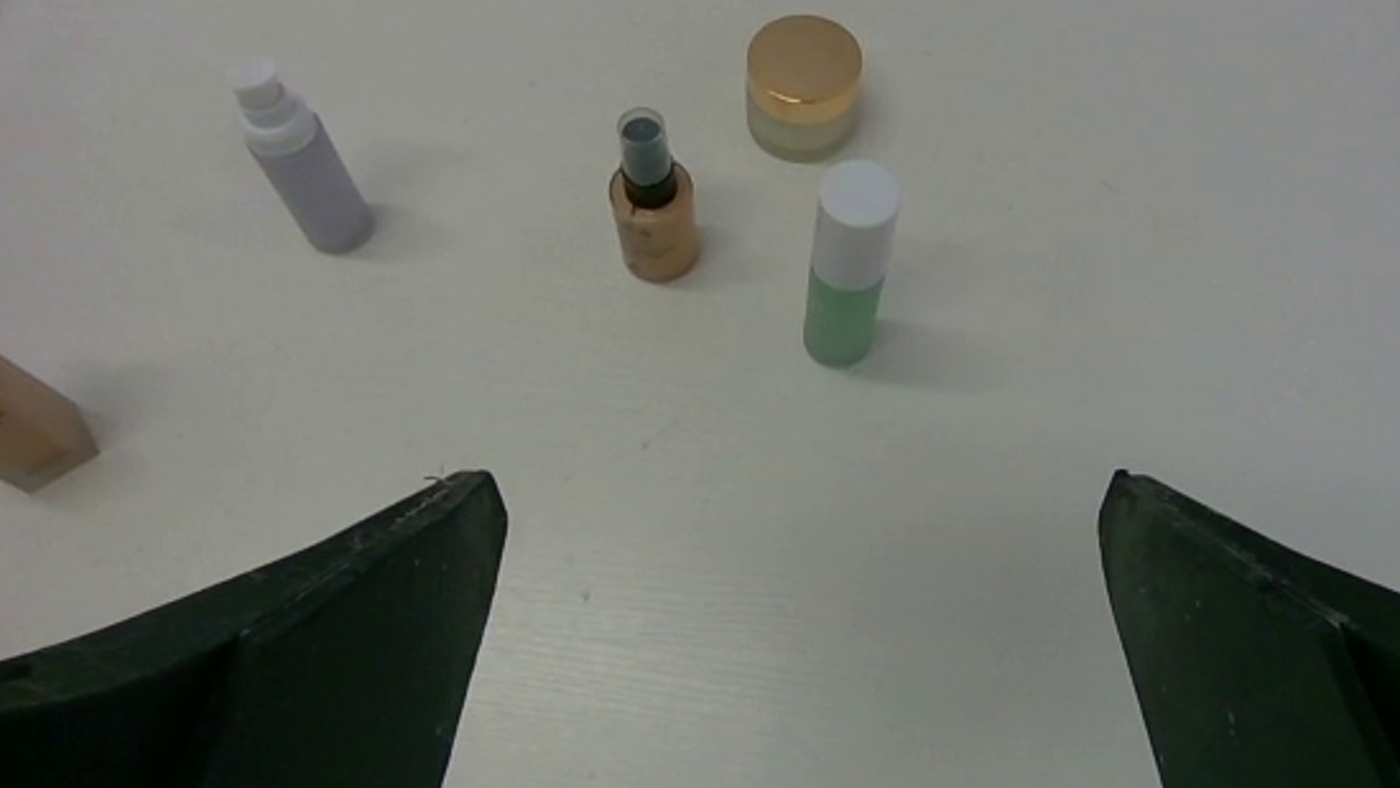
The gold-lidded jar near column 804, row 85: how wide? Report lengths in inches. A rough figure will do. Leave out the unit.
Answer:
2
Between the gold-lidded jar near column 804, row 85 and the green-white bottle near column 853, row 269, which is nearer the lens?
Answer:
green-white bottle
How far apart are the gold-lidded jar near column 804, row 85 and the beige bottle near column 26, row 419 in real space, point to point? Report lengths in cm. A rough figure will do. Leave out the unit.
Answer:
35
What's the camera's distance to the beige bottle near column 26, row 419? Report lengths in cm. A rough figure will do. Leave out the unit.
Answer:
39
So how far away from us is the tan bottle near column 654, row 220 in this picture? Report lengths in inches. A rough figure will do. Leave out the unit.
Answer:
17
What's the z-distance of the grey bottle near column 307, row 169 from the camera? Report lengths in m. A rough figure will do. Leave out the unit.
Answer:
0.42
